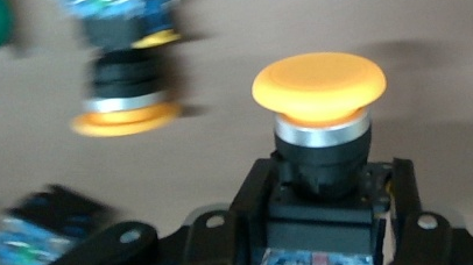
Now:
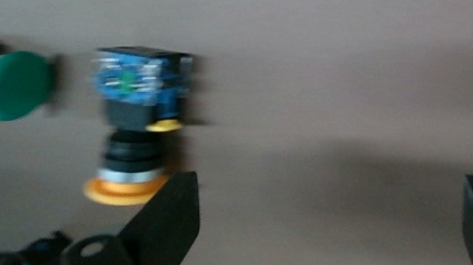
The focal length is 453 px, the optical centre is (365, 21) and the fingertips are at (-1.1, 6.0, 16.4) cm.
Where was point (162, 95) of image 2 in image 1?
[149, 4]
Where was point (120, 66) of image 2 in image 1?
out of view
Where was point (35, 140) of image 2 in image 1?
[3, 86]
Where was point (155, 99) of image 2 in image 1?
[141, 8]
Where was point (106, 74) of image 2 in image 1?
out of view
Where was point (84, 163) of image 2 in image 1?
[67, 100]
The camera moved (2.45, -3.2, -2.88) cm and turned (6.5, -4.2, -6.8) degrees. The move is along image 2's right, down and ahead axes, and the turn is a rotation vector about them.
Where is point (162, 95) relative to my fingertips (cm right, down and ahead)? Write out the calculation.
In image 1: (149, 4)
Lens distortion: small
Without the rotation = (149, 4) rotated by (-6.5, 4.2, 6.8) degrees = (189, 32)
Disparity in y = 32 - 95 = -63 px
Pixels from centre = 32 - 21 = 11 px
Depth = (focal length × move down - pixels from centre × move ahead) / disparity = (453 × (-3.2) - 11 × (-2.88)) / (-63) = (-1449.6 - (-31.68)) / (-63) = -1417.92 / (-63) = 22.5 cm
Right of the camera = (x - centre x) × depth / focal length = (162 - 365) × 22.5 / 453 = -10.1 cm
Down from the camera = (y - centre y) × depth / focal length = (95 - 21) × 22.5 / 453 = 3.7 cm
From the fingertips = (right, down, depth) - fingertips = (-10.1, 3.7, 22.5) - (-1.1, 6.0, 16.4) = (-9.0, -2.3, 6.1) cm
Between the fingers? no
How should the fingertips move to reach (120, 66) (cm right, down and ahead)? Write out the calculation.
In image 1: out of view, so can't triangulate
Depth ≈ 22.0 cm
Right of the camera = (x - centre x) × depth / focal length = (120 - 365) × 22.0 / 453 = -11.9 cm
Down from the camera = (y - centre y) × depth / focal length = (66 - 21) × 22.0 / 453 = 2.2 cm
From the fingertips = (right, down, depth) - fingertips = (-11.9, 2.2, 22.0) - (-1.1, 6.0, 16.4) = (-10.8, -3.8, 5.6) cm
Between the fingers? no
